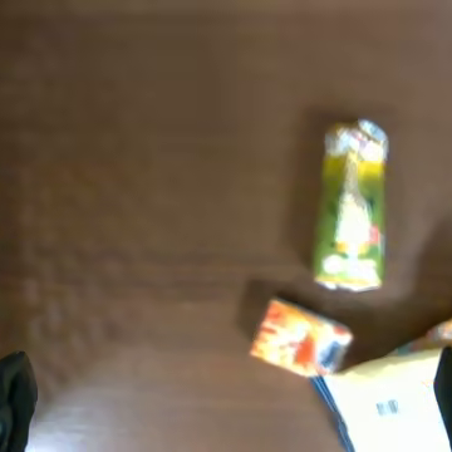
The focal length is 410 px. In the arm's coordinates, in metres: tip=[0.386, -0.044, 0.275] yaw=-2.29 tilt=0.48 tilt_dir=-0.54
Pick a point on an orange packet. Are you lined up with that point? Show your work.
Orange packet: at (300, 339)
Spot straight below the gripper: (266, 268)
Gap right in the picture: about 0.031 m
Gap up in the picture: about -0.059 m
Picture right, in the arm's axes = (cos(yaw), sin(yaw)) = (cos(-2.29), sin(-2.29)) = (-0.659, -0.752)
Picture up, in the arm's axes = (-sin(yaw), cos(yaw)) = (0.752, -0.659)
Move = gap right * picture right + gap up * picture up = 0.031 * (-0.659, -0.752) + (-0.059) * (0.752, -0.659) = (-0.065, 0.016) m
Target = tip + move = (0.386, -0.044) + (-0.065, 0.016) = (0.321, -0.028) m
Length of the move = sqrt((-0.065)^2 + 0.016^2) = 0.067 m
Lined up (within 0.02 m)? 0.067 >= 0.02, so no
